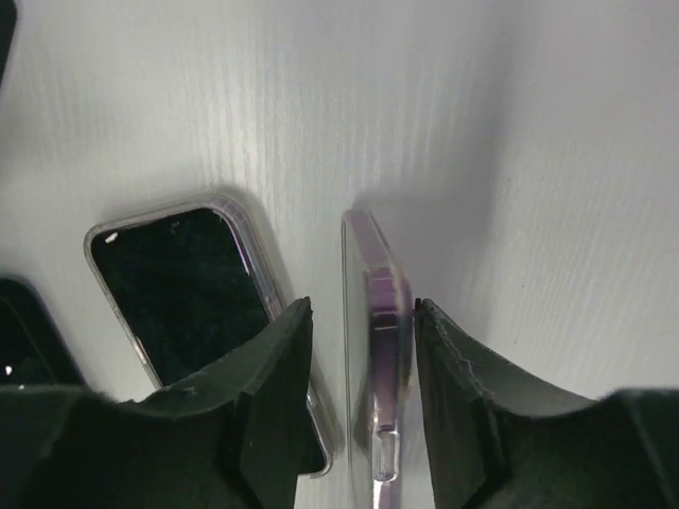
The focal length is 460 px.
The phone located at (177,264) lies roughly 0.09 meters from the fingertips.
